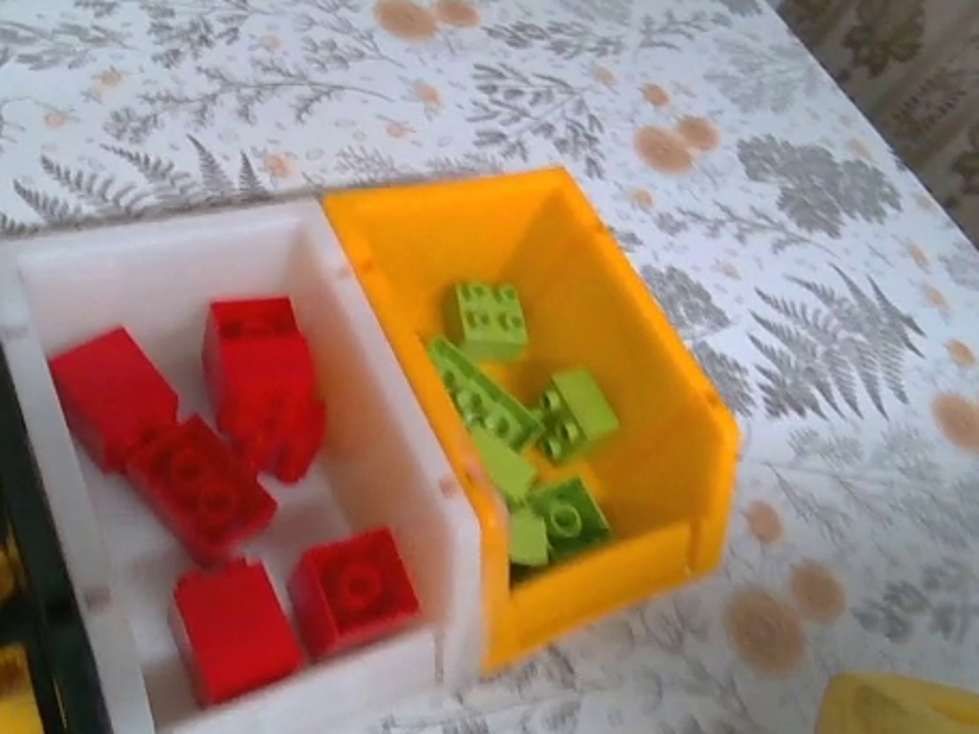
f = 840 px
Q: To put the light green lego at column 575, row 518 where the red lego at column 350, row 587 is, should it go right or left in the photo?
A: left
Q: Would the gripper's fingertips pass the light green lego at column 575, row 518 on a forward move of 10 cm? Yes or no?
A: No
